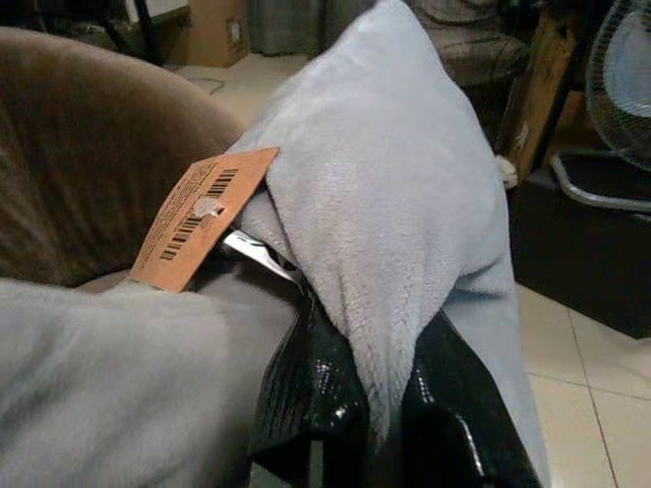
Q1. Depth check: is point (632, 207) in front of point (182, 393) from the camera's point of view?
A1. no

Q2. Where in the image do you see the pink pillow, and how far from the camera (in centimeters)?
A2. I don't see a pink pillow.

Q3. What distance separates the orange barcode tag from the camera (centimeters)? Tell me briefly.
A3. About 12.2 cm from the camera.

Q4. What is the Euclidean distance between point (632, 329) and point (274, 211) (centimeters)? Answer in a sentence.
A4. It comes to 120.9 cm.

